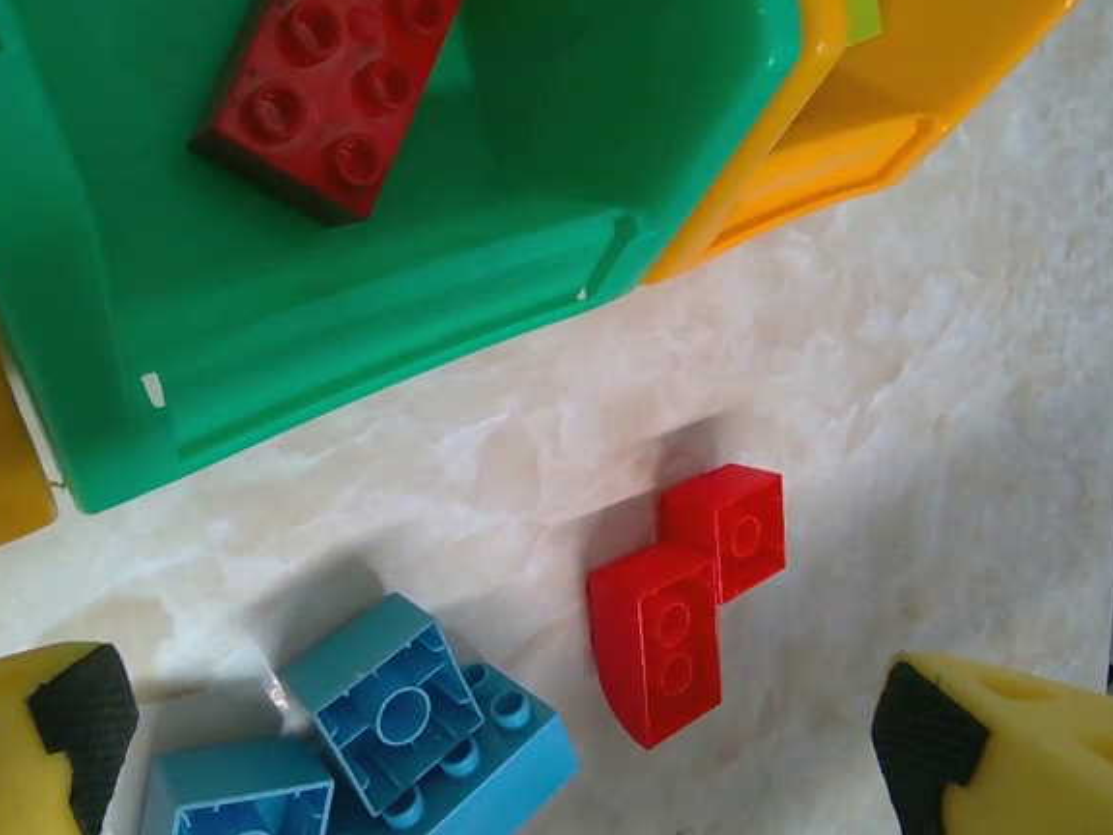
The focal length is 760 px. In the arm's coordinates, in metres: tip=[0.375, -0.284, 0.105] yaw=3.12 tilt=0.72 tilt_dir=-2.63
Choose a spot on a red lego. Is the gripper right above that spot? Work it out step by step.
Red lego: at (337, 64)
Where the gripper would land: (254, 530)
Error right in the picture ≈ 0.009 m
Error up in the picture ≈ 0.091 m
Picture right, in the arm's axes = (cos(yaw), sin(yaw)) = (cos(3.12), sin(3.12)) = (-1.000, 0.022)
Picture up, in the arm's axes = (-sin(yaw), cos(yaw)) = (-0.022, -1.000)
Move = error right × picture right + error up × picture up = 0.009 × (-1.000, 0.022) + 0.091 × (-0.022, -1.000) = (-0.011, -0.091) m
Goal = tip + move = (0.375, -0.284) + (-0.011, -0.091) = (0.364, -0.375) m
Length of the move = √((-0.011)² + (-0.091)²) = 0.092 m
Lined up (within 0.02 m)? 0.092 ≥ 0.02, so no
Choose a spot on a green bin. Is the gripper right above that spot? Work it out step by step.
Green bin: at (373, 325)
Where the gripper would land: (254, 530)
Error right in the picture ≈ 0.007 m
Error up in the picture ≈ 0.044 m
Picture right, in the arm's axes = (cos(yaw), sin(yaw)) = (cos(3.12), sin(3.12)) = (-1.000, 0.022)
Picture up, in the arm's axes = (-sin(yaw), cos(yaw)) = (-0.022, -1.000)
Move = error right × picture right + error up × picture up = 0.007 × (-1.000, 0.022) + 0.044 × (-0.022, -1.000) = (-0.008, -0.044) m
Goal = tip + move = (0.375, -0.284) + (-0.008, -0.044) = (0.367, -0.328) m
Length of the move = √((-0.008)² + (-0.044)²) = 0.045 m
Lined up (within 0.02 m)? 0.045 ≥ 0.02, so no
